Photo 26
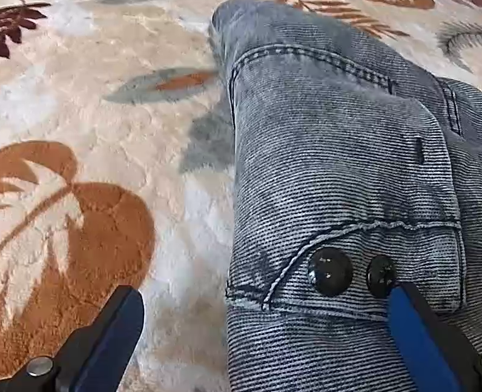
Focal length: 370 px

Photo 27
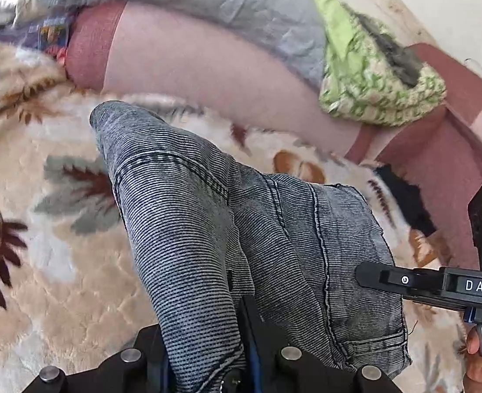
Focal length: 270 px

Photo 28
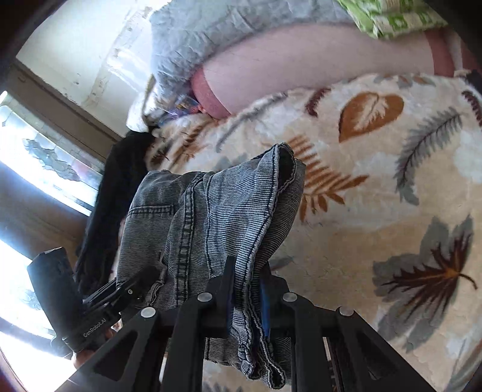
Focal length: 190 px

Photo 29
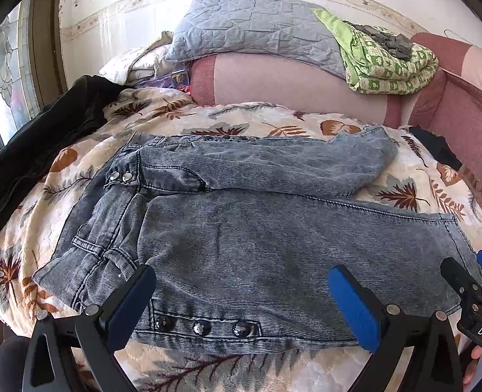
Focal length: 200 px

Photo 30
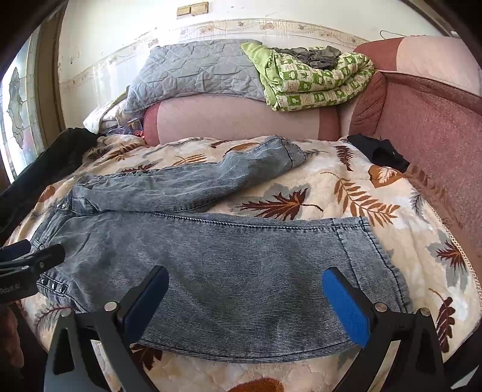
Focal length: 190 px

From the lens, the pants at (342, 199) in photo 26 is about 4.4 in away.
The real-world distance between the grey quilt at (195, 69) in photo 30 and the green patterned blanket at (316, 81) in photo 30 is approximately 16.2 in.
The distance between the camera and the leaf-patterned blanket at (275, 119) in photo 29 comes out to 18.8 in.
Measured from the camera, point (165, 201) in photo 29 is 9.3 in away.
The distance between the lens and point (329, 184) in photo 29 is 9.9 in.
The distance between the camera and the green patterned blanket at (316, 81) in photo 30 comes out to 17.1 in.
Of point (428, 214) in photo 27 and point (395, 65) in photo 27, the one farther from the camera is point (428, 214) in photo 27.
